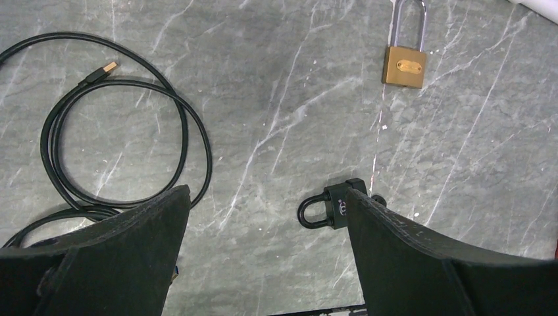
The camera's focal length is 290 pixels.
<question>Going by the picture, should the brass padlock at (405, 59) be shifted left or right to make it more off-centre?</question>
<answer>Right</answer>
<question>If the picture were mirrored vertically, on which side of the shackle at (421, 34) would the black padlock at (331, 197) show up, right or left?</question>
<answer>Left</answer>
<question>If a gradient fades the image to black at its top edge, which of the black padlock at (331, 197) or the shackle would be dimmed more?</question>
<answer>The shackle</answer>
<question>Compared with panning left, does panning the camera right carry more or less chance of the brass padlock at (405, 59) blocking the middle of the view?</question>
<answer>More</answer>
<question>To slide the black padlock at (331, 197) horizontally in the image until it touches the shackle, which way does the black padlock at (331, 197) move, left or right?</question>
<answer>Right</answer>
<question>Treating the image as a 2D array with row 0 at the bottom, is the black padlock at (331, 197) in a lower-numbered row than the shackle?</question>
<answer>Yes</answer>
